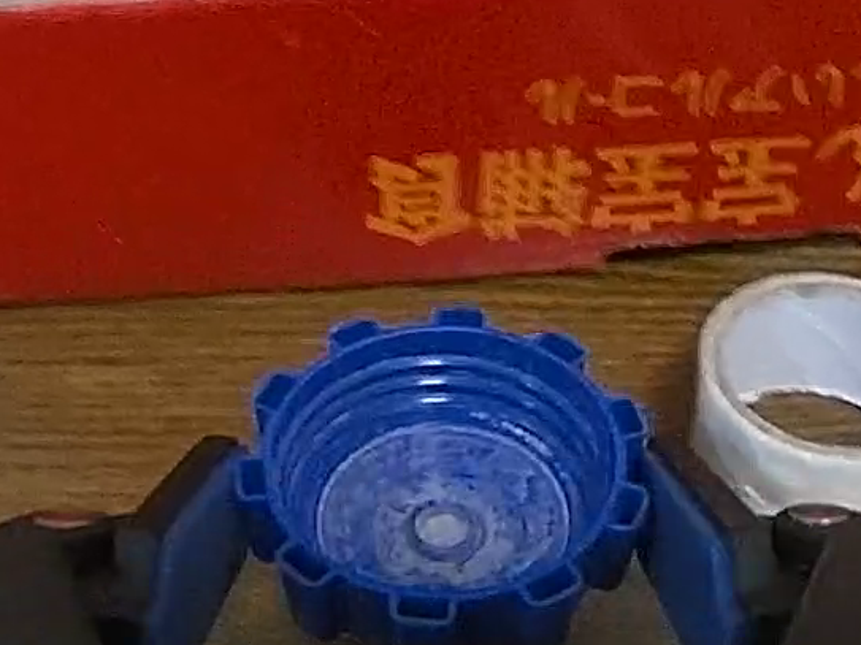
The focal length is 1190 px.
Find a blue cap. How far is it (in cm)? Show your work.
Pixel: (440, 485)
Opposite edges: (256, 450), (639, 532)
Apparent size = √((639 − 256)² + (532 − 450)²) = 392 px
Physical size ≈ 5.0 cm
Distance = focal length × physical size ÷ apparent size = 1190 × 5.0 ÷ 392 = 15.2 cm
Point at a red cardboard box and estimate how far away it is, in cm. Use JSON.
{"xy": [132, 113], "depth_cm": 21.4}
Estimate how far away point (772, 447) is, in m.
0.173
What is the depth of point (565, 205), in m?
0.235
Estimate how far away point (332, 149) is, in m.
0.223
